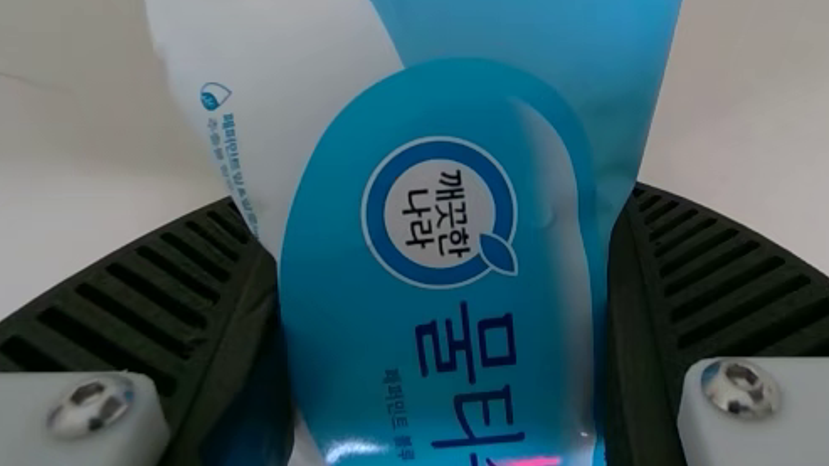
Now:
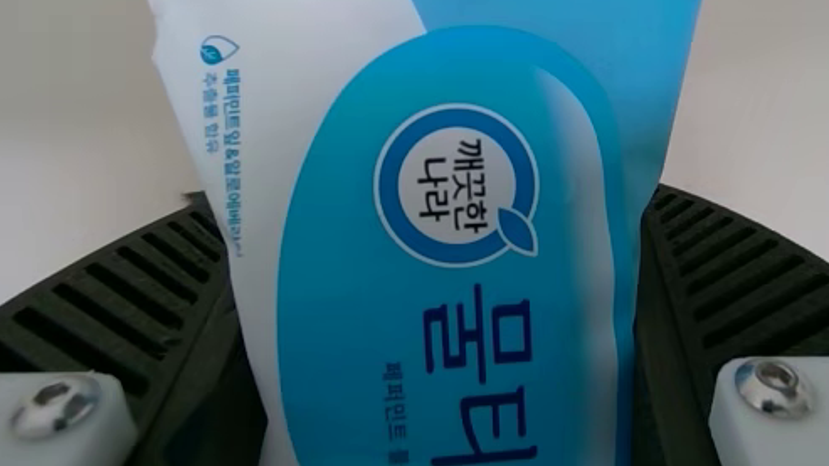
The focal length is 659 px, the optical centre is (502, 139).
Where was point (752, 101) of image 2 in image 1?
out of view
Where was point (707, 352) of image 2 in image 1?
on the gripper
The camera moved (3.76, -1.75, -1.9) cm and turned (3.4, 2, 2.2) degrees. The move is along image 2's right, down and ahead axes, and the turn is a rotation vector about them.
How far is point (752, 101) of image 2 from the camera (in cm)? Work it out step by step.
In image 1: out of view, so can't triangulate
Depth ≈ 19.3 cm
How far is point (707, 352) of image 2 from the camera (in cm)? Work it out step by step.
In image 1: it moves with the camera, so can't triangulate
Depth ≈ 7.8 cm
